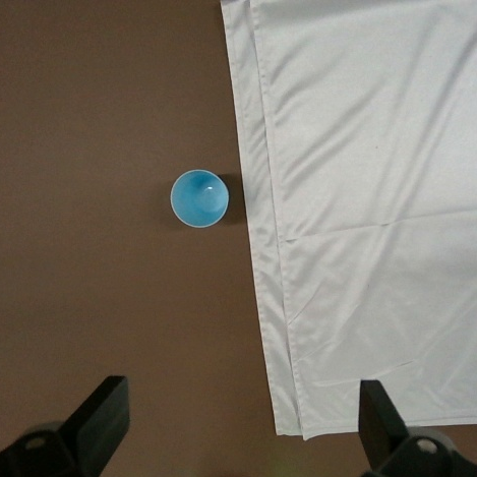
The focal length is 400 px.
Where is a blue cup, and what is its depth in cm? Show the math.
Pixel: (199, 193)
Opposite edges: (199, 170), (199, 227)
Span in pixels = 227 − 170 = 57 px
Real span ≈ 8.1 cm
Depth = focal length × real span / span in pixels = 400 × 8.1 / 57 = 56.8 cm
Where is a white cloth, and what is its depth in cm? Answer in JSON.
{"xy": [414, 131], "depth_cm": 57.2}
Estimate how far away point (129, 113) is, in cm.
58.2
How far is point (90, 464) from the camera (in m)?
0.121
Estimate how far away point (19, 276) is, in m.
0.632
